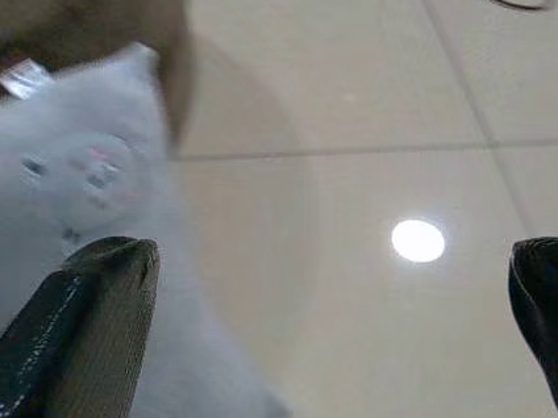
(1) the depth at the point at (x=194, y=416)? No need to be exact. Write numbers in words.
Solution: Forty-four centimetres.
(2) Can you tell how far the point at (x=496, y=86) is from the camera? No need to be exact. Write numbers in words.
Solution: Eighty-four centimetres.
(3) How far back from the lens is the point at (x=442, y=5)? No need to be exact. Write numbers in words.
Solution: Ninety-six centimetres.
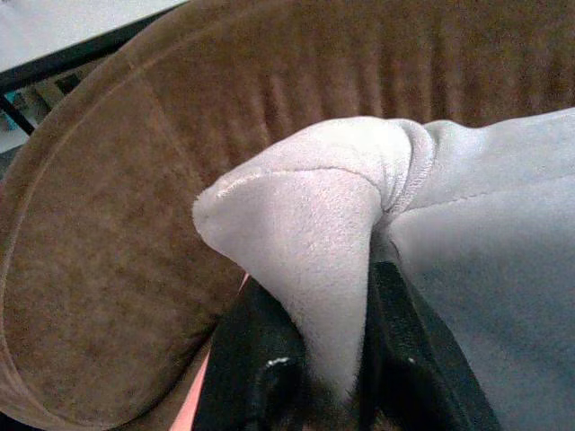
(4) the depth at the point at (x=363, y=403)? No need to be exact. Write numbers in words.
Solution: Six centimetres.
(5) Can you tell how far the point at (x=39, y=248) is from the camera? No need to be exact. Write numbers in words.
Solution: Forty centimetres.
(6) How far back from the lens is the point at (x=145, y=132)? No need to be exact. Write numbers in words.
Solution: Forty-three centimetres.
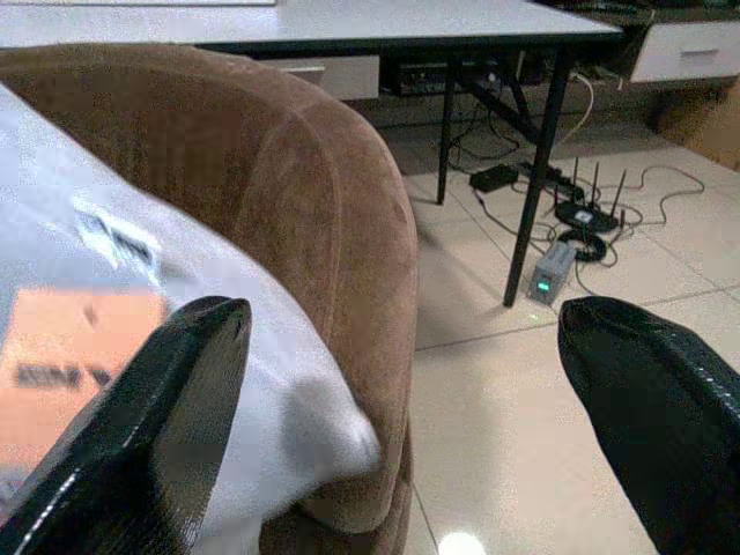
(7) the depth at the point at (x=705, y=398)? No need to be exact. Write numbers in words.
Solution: Six centimetres.
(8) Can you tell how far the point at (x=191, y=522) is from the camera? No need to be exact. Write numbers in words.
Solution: Seven centimetres.
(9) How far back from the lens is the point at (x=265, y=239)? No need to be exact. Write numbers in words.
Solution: Forty-seven centimetres.
